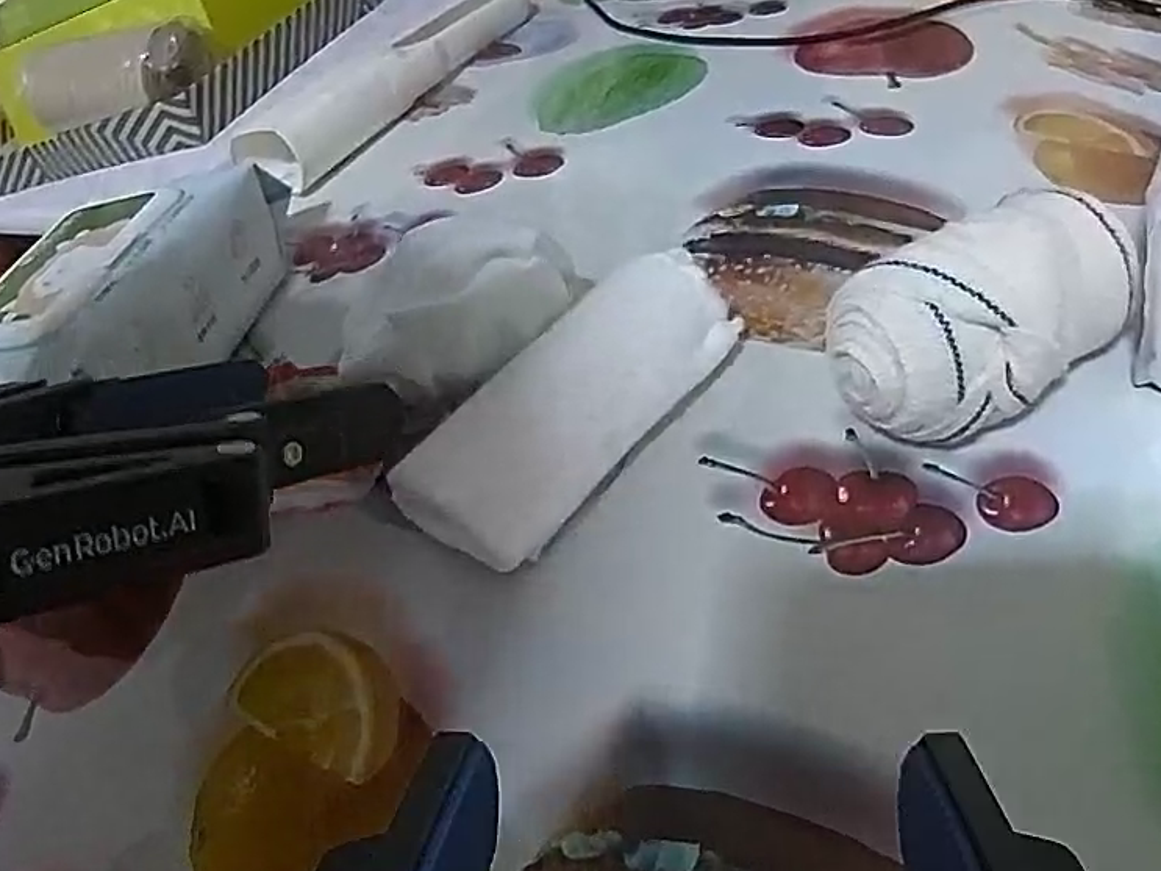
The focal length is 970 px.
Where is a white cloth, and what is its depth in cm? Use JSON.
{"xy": [950, 336], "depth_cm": 20.1}
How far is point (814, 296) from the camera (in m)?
0.277
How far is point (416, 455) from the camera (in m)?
0.235
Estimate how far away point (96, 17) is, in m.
0.497
